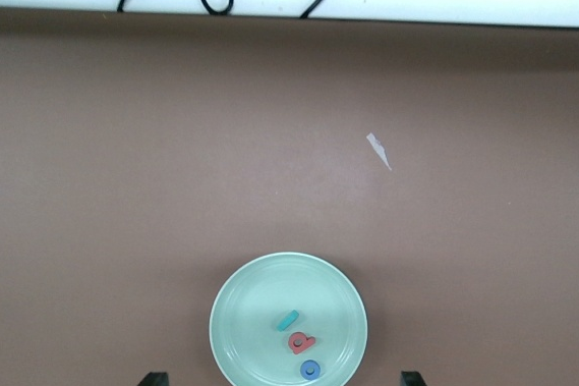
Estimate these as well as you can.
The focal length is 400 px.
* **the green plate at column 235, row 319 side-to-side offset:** Left by 8.7 cm.
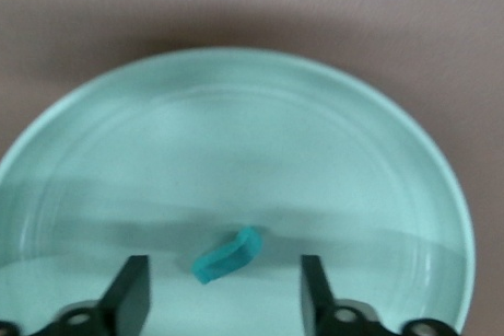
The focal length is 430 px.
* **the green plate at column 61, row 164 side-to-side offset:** Left by 6.3 cm.
